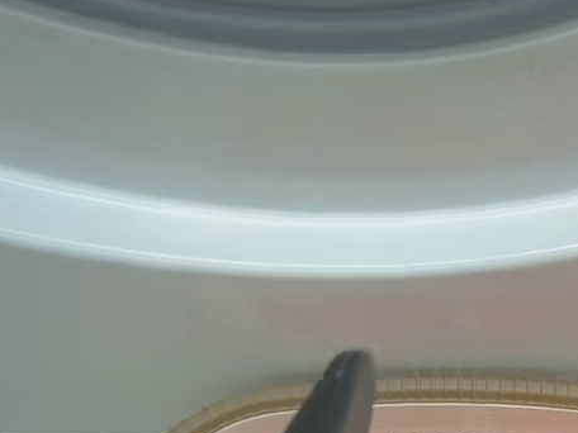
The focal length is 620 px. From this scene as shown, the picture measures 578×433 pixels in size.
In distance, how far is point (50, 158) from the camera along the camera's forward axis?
0.220 m

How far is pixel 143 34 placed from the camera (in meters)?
0.192

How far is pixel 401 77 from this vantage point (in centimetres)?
18.3

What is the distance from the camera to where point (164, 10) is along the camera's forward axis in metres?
0.187

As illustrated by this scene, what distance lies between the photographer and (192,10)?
0.610 ft
